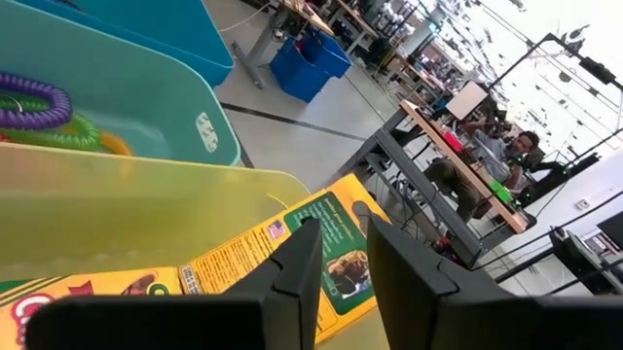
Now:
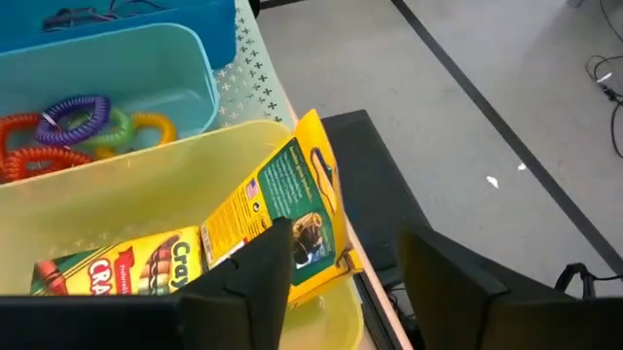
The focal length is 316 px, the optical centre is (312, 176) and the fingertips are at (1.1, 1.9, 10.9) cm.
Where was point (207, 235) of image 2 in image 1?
[194, 278]
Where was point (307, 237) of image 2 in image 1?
[352, 270]
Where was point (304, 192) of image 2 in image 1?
[345, 235]
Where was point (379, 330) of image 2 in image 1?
out of view
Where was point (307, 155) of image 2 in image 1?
[347, 205]
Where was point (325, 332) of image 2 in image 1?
out of view
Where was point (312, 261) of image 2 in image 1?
[360, 289]
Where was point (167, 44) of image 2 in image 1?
[166, 79]
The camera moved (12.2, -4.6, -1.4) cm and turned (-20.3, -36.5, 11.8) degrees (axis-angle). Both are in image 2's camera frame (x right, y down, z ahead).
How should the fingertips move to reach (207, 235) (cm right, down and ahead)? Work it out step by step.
In image 1: (194, 278)
Lens distortion: small
Without the rotation = (194, 278) rotated by (20.3, 36.5, -11.8) degrees = (415, 159)
Shift in x = 415 - 207 = 208 px
Pixels from centre = 415 - 312 = 103 px
Depth = (focal length · move right - pixels from centre · move ahead) / shift = (316 · 12.2 - 103 · (-1.4)) / 208 = (3855.2 - (-144.2)) / 208 = 3999.4 / 208 = 19.2 cm
Right of the camera = (x - centre x) · depth / focal length = (207 - 312) · 19.2 / 316 = -6.4 cm
Down from the camera = (y - centre y) · depth / focal length = (235 - 176) · 19.2 / 316 = 3.6 cm
Offset = (right, down, depth) - fingertips = (-6.4, 3.6, 19.2) - (1.1, 1.9, 10.9) = (-7.5, 1.7, 8.3) cm
Between the fingers? no
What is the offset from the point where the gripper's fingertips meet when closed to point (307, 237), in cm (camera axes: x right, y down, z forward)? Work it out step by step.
In image 1: (352, 270)
Lens distortion: small
Without the rotation = (352, 270) rotated by (20.3, 36.5, -11.8) degrees = (621, 125)
Shift in x = 621 - 307 = 314 px
Pixels from centre = 621 - 312 = 309 px
Depth = (focal length · move right - pixels from centre · move ahead) / shift = (316 · 12.2 - 309 · (-1.4)) / 314 = (3855.2 - (-432.6)) / 314 = 4287.8 / 314 = 13.7 cm
Right of the camera = (x - centre x) · depth / focal length = (307 - 312) · 13.7 / 316 = -0.2 cm
Down from the camera = (y - centre y) · depth / focal length = (237 - 176) · 13.7 / 316 = 2.6 cm
Offset = (right, down, depth) - fingertips = (-0.2, 2.6, 13.7) - (1.1, 1.9, 10.9) = (-1.3, 0.7, 2.8) cm
Between the fingers? no
